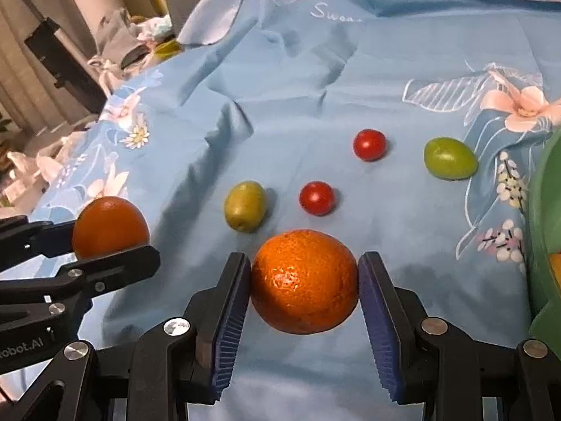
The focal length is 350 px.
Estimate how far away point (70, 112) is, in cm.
162.6
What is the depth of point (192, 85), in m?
0.498
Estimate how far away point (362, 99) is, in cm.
33.8
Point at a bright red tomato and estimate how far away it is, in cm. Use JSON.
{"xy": [317, 198], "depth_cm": 26.9}
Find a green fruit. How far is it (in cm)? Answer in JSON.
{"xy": [448, 157], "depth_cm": 25.3}
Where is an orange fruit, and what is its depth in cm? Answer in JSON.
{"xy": [305, 272], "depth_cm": 11.0}
